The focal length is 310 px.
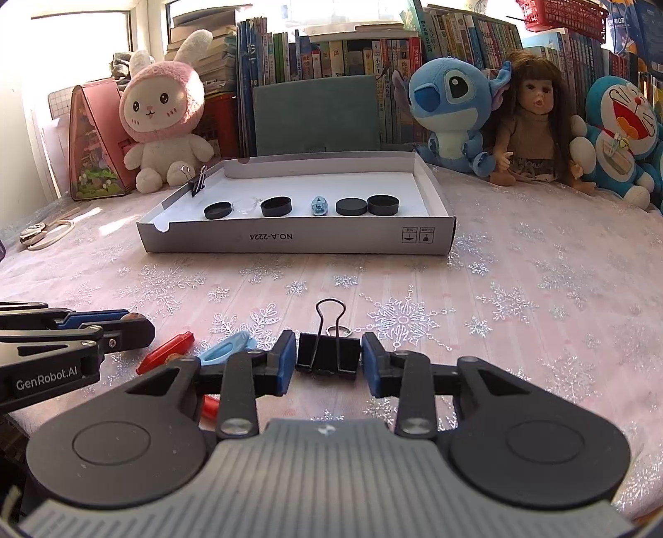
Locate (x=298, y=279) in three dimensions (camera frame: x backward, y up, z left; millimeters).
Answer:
(-234, -12, 22)

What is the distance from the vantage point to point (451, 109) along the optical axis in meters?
0.38

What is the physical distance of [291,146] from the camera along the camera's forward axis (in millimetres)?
502

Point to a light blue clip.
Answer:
(226,350)

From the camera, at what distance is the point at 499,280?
8.60 inches

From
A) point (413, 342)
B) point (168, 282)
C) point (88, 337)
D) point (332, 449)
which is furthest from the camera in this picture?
point (168, 282)

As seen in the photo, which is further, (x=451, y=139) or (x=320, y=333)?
(x=451, y=139)

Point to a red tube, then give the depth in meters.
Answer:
(165,352), 0.166 meters

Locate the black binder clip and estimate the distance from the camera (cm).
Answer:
(327, 356), 16.0 cm

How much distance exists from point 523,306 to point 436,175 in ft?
0.93

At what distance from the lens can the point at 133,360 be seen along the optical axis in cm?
17.0

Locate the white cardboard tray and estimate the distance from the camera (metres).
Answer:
(289,242), 0.257 metres

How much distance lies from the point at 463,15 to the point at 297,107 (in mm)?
398

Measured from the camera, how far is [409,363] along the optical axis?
8.7 cm

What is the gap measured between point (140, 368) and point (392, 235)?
20.6cm

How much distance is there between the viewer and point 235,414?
6.1 centimetres

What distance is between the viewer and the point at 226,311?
0.691ft

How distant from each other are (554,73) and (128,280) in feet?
2.06

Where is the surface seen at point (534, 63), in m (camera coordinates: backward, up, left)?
(-0.319, 0.307, -0.318)

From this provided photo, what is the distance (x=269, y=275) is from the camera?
24.3cm

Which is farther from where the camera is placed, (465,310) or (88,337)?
(465,310)
